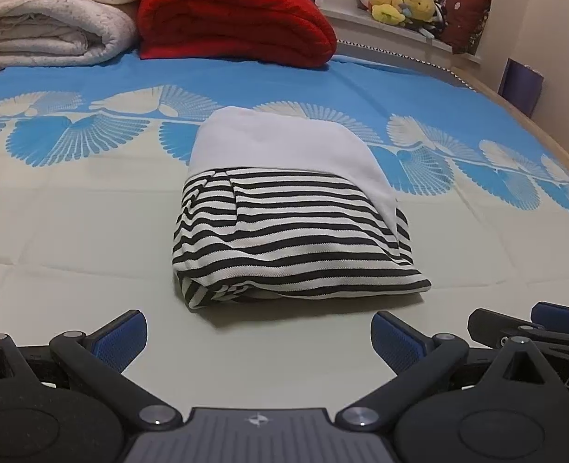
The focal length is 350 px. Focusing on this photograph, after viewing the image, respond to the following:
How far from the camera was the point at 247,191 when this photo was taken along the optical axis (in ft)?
1.07

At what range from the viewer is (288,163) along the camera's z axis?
37.1cm

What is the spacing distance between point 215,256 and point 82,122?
0.43 meters

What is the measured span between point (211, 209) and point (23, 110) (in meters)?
0.54

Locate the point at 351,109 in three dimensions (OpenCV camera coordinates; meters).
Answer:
(0.154, -0.275, 0.746)

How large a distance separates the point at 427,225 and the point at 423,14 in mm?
1417

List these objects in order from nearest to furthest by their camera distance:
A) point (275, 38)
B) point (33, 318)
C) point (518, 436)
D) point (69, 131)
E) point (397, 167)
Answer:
1. point (518, 436)
2. point (33, 318)
3. point (69, 131)
4. point (397, 167)
5. point (275, 38)

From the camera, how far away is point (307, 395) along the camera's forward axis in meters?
0.26

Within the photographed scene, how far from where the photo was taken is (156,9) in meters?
0.71

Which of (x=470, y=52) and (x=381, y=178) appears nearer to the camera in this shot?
(x=381, y=178)

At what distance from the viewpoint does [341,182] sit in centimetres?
37.2

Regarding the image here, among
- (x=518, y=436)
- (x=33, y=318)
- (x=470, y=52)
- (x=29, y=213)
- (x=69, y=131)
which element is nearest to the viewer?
(x=518, y=436)

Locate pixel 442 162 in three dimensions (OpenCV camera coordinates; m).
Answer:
(0.323, -0.139, 0.640)

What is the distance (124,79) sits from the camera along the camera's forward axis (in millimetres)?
670

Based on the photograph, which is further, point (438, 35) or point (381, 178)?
point (438, 35)

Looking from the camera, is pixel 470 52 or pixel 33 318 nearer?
pixel 33 318

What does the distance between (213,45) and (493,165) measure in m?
0.78

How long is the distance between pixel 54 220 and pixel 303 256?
0.29 metres

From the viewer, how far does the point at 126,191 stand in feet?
1.32

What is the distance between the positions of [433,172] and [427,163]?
32 mm

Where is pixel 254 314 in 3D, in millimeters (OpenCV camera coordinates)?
(-27, 77, 312)

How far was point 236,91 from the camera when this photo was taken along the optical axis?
0.71m

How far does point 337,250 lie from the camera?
0.31 m
